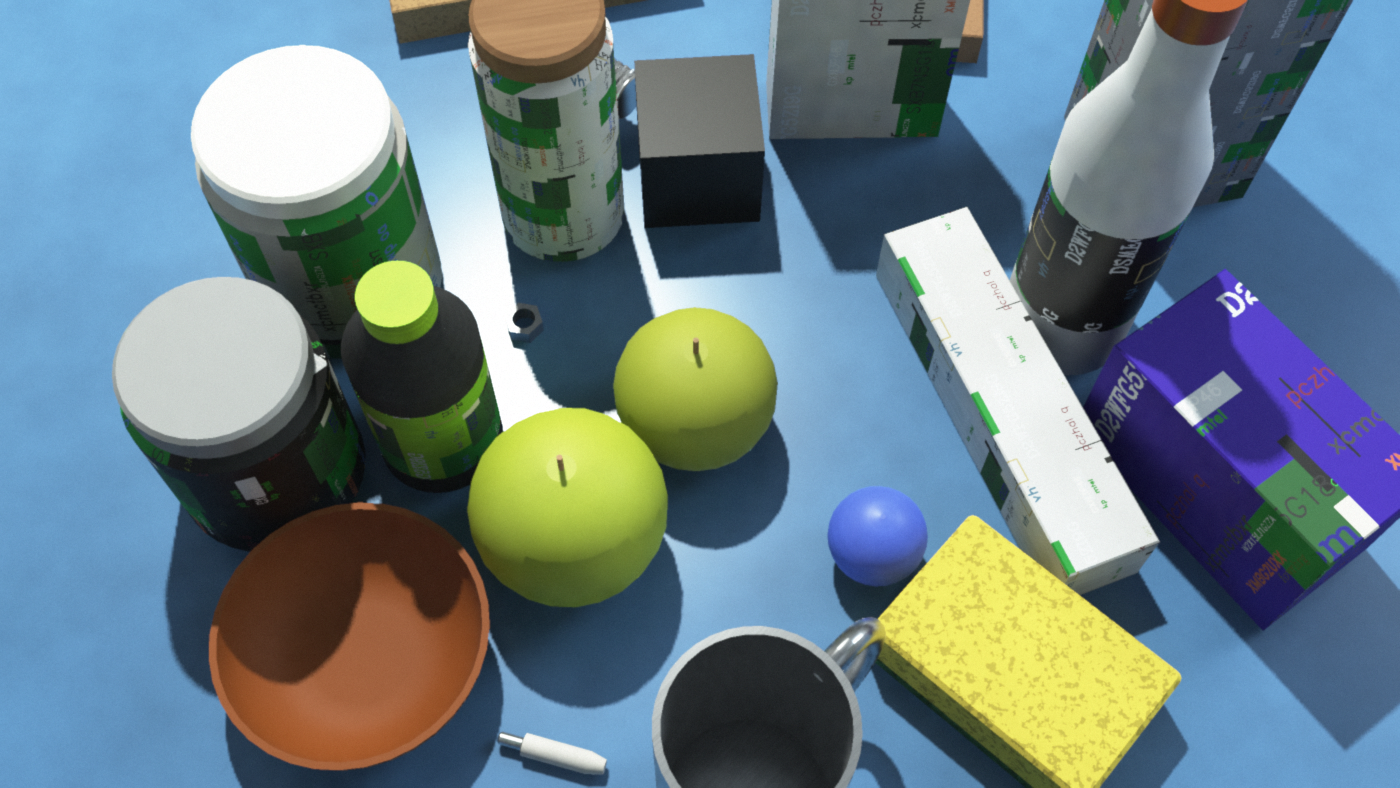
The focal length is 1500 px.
### Tell me the distance from the viewpoint to the point at (1014, 505).
25.7 in

### More than 10 in between the camera and the bowl at (349, 636)?
yes

### the depth at the point at (671, 671)?
20.5 in

### Now find how far the jar at (550, 122) is from the bowl at (349, 636).
9.3 in

### Report the depth value at the point at (262, 480).
23.6 in

### Does the point at (1058, 69) appear closer to the camera than the jar at (550, 122) in this picture?
no

### Distance from the mug at (764, 710) to the bottle at (1123, 184)?
9.9 in

